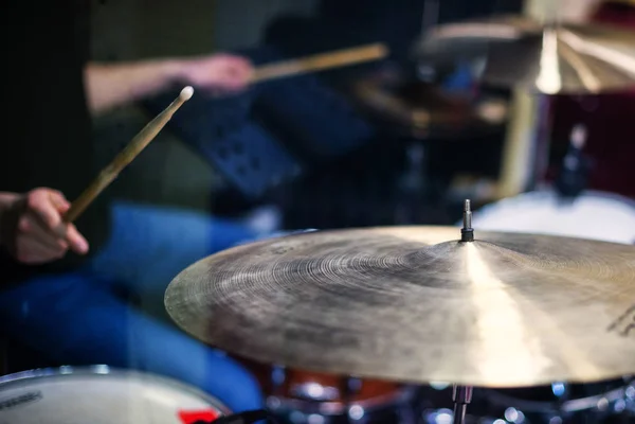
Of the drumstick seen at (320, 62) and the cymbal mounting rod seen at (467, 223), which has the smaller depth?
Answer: the cymbal mounting rod
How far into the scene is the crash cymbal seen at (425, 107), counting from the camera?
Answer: 2.05 m
